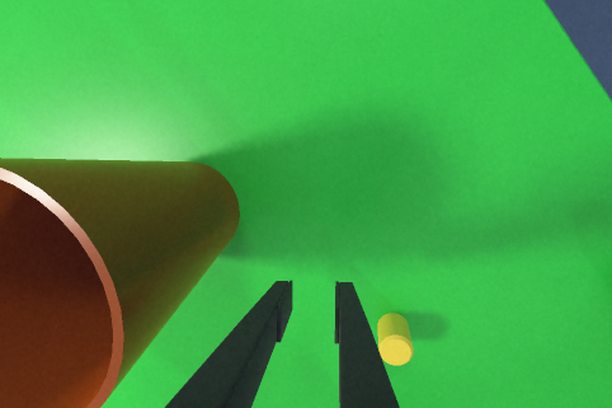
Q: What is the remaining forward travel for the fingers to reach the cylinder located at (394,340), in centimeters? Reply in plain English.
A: In the gripper's forward direction, the gap from the tips to the cylinder located at (394,340) measures 2.7 cm.
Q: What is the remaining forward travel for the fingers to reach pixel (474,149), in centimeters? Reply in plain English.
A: In the gripper's forward direction, the gap from the tips to pixel (474,149) measures 2.8 cm.
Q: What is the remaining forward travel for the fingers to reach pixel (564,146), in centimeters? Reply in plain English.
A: In the gripper's forward direction, the gap from the tips to pixel (564,146) measures 2.3 cm.
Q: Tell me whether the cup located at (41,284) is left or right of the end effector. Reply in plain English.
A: To line up with the cup located at (41,284), the gripper must shift left.
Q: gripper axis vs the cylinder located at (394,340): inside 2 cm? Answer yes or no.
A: no
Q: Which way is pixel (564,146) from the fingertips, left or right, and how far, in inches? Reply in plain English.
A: The left/right gap between the gripper fingers and pixel (564,146) measures 5.1 in right.
